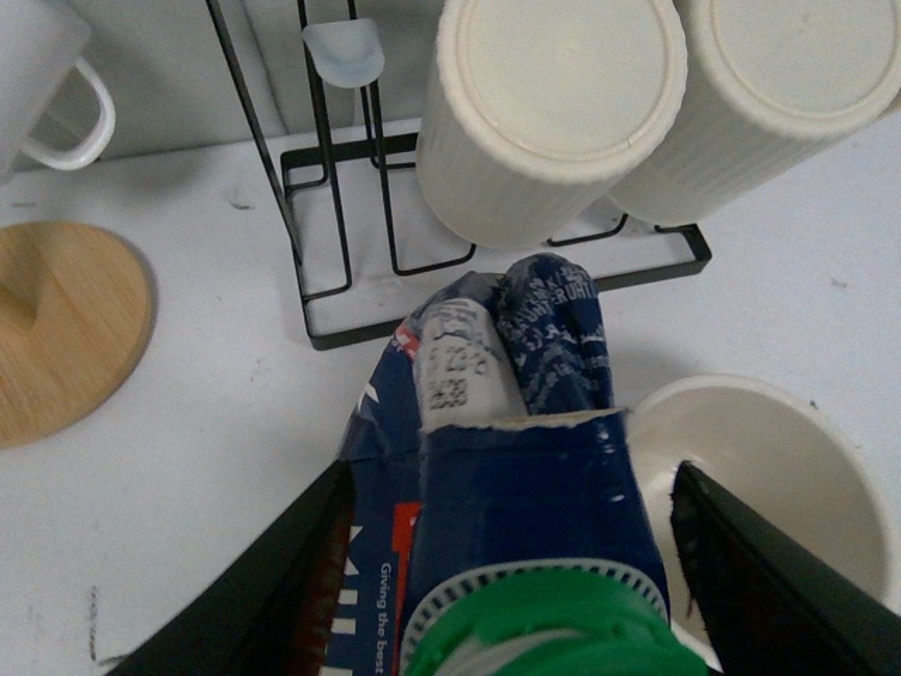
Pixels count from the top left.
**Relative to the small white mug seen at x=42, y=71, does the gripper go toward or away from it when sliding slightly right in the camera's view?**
Away from

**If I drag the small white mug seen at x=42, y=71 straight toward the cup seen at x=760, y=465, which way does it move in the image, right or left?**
Right

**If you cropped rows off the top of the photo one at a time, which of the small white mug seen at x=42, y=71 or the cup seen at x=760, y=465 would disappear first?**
The small white mug

